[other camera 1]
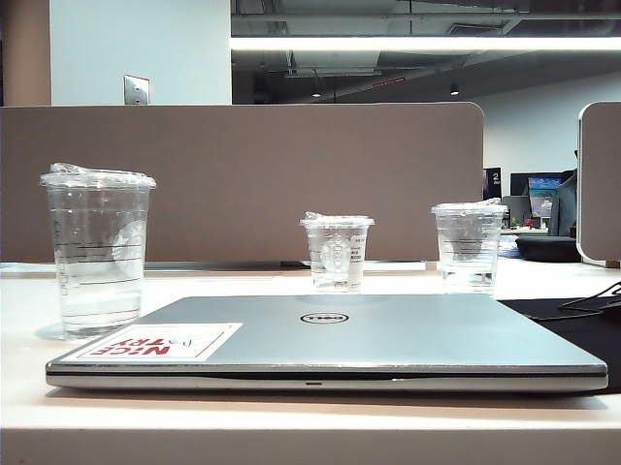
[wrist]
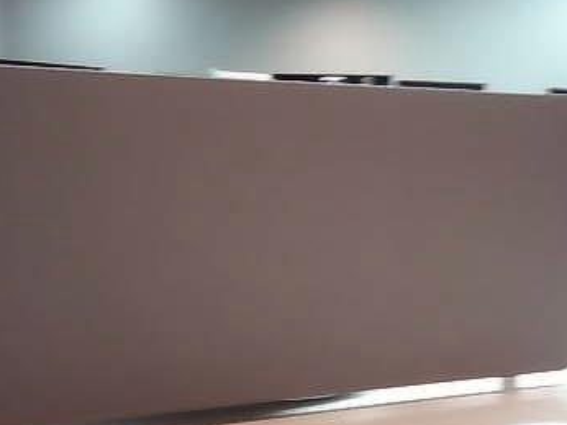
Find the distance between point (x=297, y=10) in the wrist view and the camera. I'd say 208.7 inches.
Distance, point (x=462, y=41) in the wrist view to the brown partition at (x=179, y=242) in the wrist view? 187.5 inches
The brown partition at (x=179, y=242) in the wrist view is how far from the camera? Roughly 28.2 inches.
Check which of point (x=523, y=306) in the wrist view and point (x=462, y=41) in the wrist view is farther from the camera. Point (x=462, y=41) in the wrist view lies farther out.
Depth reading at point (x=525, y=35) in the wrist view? Point (x=525, y=35) in the wrist view sits about 198.5 inches away.
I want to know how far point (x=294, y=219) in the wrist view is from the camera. About 29.7 inches from the camera.
